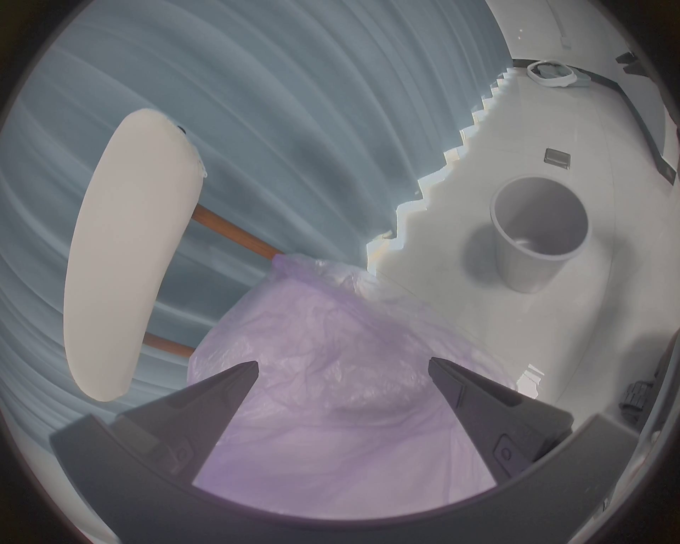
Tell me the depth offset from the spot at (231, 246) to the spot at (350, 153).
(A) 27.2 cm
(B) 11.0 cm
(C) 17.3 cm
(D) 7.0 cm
(D)

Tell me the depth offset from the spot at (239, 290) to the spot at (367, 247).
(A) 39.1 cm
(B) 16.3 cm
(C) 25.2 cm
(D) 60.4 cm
(C)

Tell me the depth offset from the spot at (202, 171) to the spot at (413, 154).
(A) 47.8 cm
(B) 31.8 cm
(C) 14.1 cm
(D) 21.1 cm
(A)

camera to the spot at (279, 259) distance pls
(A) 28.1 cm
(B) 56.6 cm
(A)

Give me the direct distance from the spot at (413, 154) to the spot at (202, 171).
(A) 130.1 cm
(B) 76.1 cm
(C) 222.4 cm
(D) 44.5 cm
(B)

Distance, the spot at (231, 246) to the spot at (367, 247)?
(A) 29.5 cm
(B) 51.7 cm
(B)

